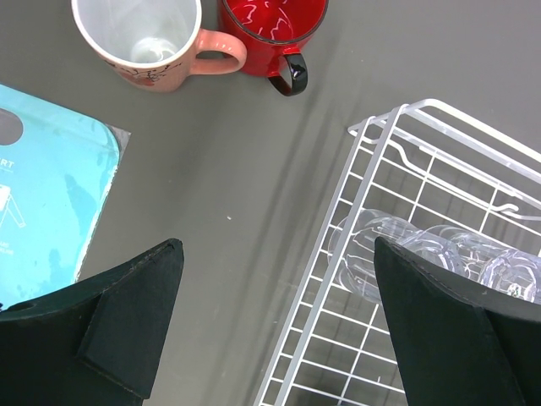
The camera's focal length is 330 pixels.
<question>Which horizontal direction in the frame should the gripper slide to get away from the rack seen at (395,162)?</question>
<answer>left</answer>
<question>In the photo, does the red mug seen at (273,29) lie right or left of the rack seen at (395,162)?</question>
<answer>left</answer>
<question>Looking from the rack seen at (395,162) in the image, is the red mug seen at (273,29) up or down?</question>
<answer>up</answer>
